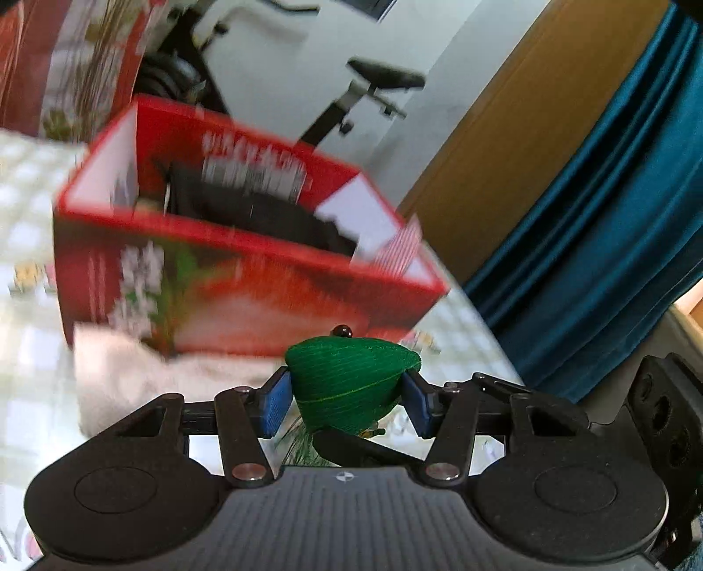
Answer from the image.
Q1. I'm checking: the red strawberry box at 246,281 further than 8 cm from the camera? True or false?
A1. True

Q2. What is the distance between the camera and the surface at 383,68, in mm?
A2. Approximately 789 mm

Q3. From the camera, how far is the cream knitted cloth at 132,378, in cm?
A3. Approximately 17.9 cm

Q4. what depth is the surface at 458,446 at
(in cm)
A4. Approximately 6.9 cm

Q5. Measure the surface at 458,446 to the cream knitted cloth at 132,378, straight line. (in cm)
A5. Approximately 20.2 cm

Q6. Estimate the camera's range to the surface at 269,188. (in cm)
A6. Approximately 38.9 cm

